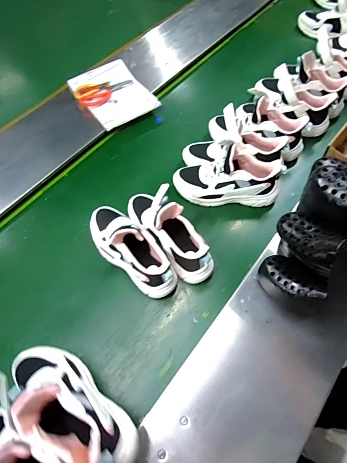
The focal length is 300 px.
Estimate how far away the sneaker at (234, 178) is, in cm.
75.0
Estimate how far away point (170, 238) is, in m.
0.621
